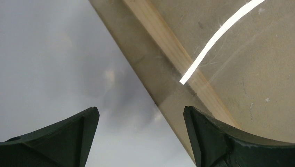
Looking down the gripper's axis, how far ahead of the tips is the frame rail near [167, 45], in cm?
5.5 centimetres ahead.
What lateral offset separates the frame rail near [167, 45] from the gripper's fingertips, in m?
About 0.027 metres to the right, I think.
